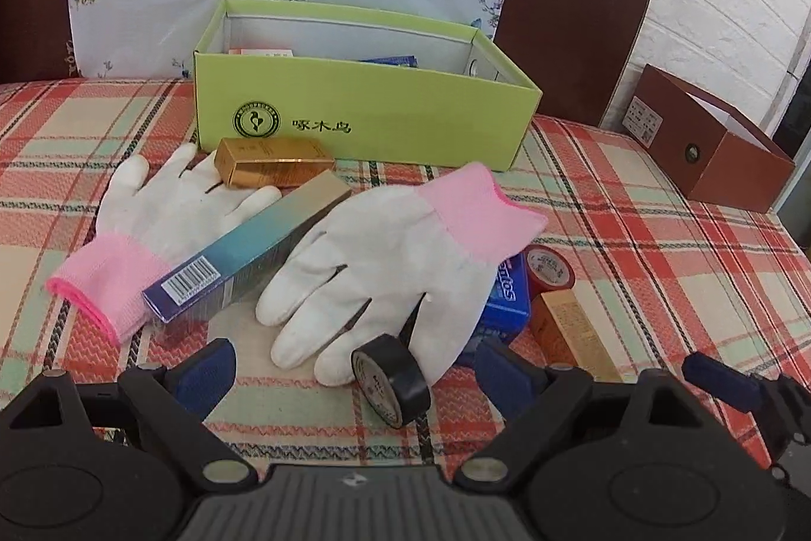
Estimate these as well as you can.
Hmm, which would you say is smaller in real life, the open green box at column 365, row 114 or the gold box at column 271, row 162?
gold box
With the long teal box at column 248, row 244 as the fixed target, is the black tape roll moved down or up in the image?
up
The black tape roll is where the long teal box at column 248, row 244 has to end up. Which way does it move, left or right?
right
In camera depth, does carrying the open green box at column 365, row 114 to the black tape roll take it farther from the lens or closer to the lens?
closer
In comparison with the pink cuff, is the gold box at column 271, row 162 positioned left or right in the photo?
left
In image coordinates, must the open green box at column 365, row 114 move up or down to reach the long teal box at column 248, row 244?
down
